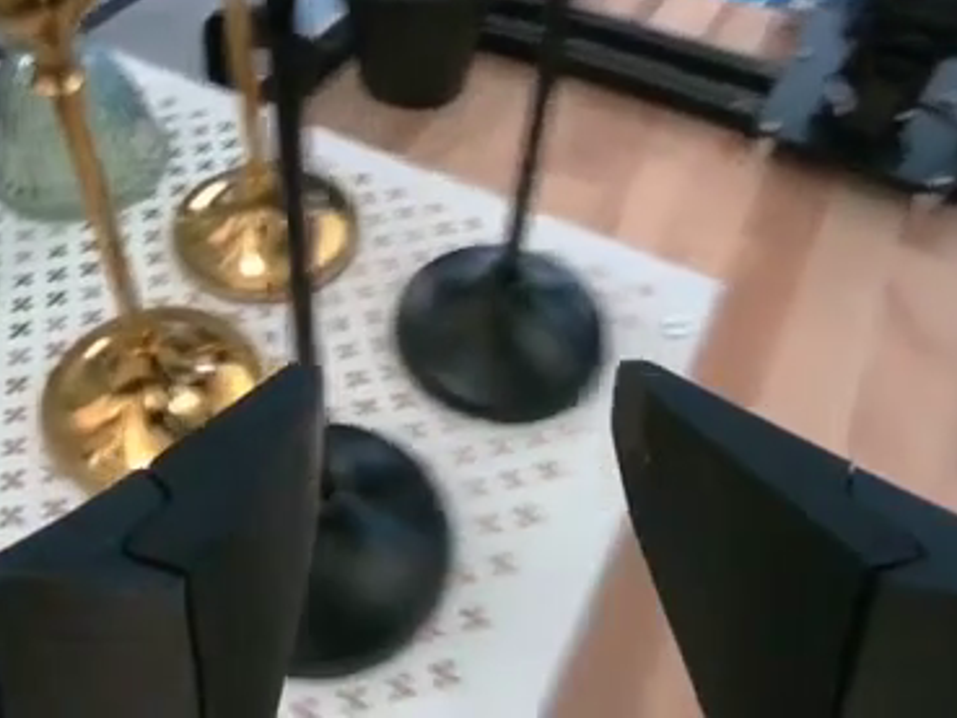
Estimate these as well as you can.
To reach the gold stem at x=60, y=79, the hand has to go left.
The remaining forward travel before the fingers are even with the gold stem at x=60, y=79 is 7.9 centimeters.
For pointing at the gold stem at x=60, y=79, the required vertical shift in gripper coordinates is up.
